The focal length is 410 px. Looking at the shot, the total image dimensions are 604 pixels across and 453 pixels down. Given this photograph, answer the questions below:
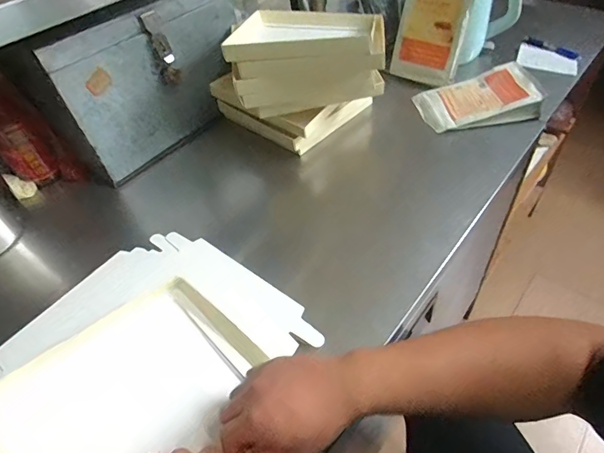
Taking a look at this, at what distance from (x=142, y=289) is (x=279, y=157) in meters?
0.386

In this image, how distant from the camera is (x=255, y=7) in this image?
3.415ft

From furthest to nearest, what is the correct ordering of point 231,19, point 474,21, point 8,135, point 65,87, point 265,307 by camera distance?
point 474,21 > point 231,19 > point 8,135 > point 65,87 > point 265,307

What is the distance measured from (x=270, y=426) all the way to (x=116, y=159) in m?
0.556

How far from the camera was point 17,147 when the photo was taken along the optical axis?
0.721 meters

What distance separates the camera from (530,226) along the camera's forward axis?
1.571 metres

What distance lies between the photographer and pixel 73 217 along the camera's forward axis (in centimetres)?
79.1

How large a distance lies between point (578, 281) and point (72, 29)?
73.58 inches

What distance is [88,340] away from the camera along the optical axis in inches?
19.99

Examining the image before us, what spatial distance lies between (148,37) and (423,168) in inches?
20.85

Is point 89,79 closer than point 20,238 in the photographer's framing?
Yes

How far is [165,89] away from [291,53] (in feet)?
0.817

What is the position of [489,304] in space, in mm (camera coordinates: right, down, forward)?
(785, 326, 1678)

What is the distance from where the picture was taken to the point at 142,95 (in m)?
0.715

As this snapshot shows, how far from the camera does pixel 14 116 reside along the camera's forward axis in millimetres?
726

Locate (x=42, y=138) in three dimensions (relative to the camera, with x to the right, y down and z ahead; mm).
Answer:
(-445, -151, 752)

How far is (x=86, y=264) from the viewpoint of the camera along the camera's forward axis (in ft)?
2.666

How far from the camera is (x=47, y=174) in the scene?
759mm

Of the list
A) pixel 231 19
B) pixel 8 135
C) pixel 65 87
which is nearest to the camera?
pixel 65 87

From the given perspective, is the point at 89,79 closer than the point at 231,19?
Yes

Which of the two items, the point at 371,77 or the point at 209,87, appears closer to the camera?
the point at 371,77

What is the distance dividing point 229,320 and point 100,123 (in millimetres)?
405

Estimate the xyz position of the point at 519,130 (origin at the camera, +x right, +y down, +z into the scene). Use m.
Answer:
(0.416, -0.184, 0.763)
